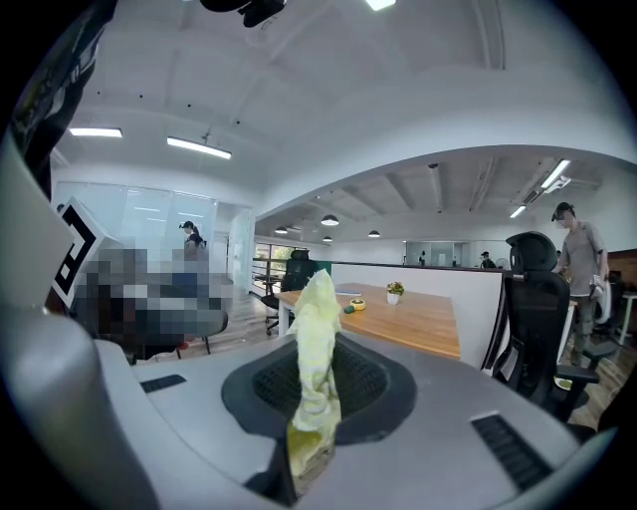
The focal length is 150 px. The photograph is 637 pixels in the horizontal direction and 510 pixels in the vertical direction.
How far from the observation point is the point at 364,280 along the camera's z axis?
1.691m

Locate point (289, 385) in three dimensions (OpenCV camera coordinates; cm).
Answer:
(-1.9, 7.5, 7.2)

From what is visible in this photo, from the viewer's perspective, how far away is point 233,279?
4.663 m

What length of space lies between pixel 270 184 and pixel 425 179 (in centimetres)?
436.6

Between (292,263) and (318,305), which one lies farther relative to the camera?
(292,263)

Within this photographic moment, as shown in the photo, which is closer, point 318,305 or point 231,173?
point 318,305

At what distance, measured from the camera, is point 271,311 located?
292.9 centimetres

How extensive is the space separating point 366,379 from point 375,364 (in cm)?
1.1

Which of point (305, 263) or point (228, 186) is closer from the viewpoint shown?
point (305, 263)

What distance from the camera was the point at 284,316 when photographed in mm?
993

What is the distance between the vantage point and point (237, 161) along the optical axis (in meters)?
3.351

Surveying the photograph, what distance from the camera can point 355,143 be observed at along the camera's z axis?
1.941m

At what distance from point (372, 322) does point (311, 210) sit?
5.964 m

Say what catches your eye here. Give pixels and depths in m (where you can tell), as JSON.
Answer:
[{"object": "person", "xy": [579, 249]}, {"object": "tiny fan", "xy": [357, 304], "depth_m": 0.768}, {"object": "crumpled cloth", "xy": [317, 344], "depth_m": 0.084}]

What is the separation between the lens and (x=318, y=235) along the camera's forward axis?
661.2 centimetres

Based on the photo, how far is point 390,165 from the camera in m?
1.623

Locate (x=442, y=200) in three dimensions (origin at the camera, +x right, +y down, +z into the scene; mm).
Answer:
(4172, -1990, 4199)

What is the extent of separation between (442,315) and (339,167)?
229.8 centimetres
